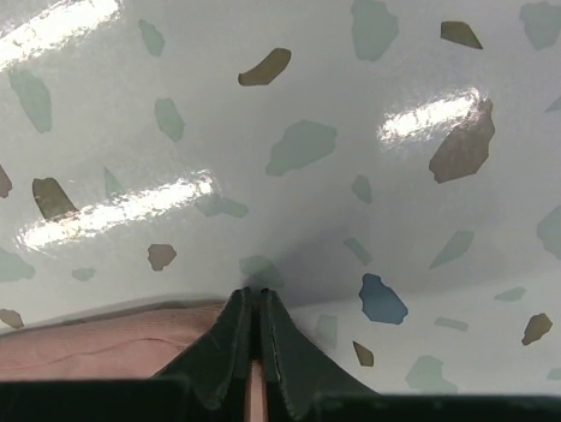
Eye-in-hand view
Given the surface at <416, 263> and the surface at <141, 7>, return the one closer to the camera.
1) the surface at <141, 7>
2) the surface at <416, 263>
1
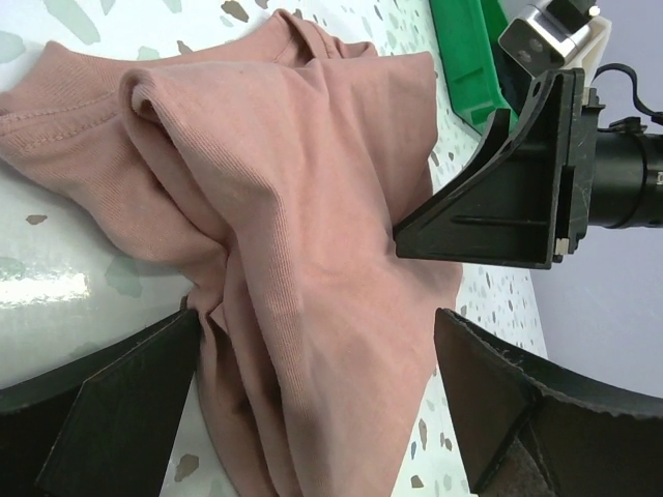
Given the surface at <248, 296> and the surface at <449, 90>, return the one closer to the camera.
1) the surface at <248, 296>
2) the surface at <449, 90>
1
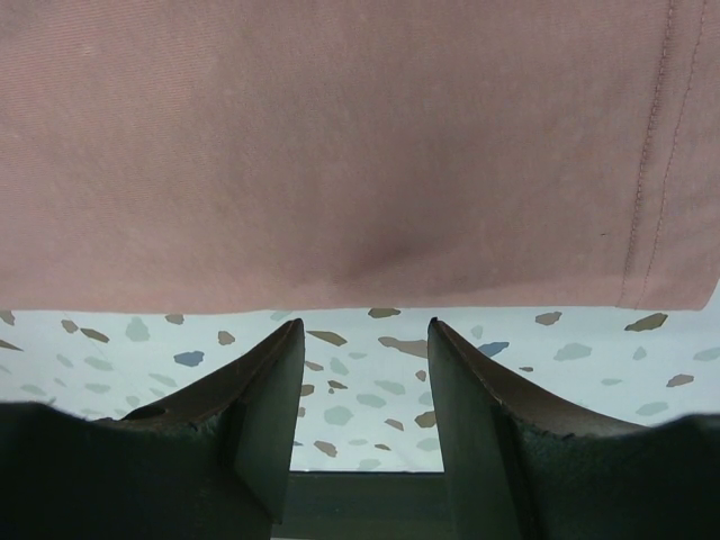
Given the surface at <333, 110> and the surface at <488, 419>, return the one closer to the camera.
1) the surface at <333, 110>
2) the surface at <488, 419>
2
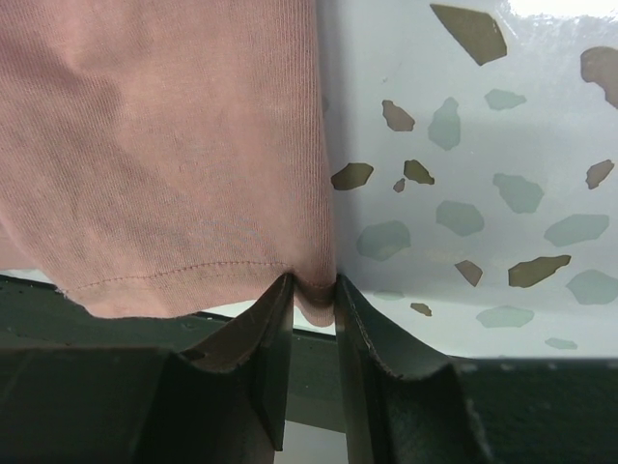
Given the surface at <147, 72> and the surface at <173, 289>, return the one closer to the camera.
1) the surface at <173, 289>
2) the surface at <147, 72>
2
